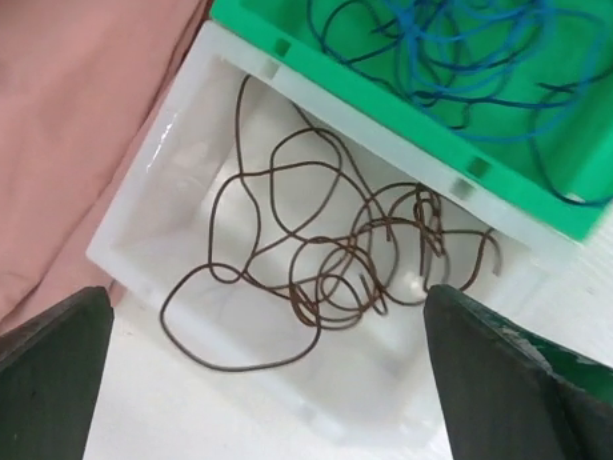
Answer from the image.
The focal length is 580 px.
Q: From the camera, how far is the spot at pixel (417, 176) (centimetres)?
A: ~22.0 centimetres
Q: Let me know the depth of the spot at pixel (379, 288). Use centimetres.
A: ~30.1 centimetres
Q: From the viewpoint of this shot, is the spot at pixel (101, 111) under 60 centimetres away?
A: yes
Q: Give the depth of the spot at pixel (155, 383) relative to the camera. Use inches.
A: ~13.7 inches
